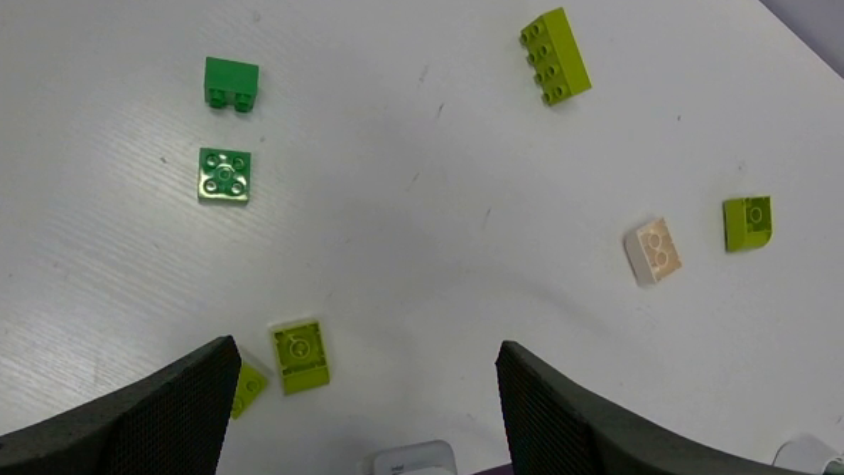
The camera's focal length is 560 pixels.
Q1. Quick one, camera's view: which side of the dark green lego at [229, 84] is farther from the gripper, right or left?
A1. Left

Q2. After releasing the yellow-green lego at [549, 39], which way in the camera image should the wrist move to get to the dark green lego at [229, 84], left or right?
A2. Left

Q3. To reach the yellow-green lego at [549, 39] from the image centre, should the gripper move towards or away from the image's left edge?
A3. Away from

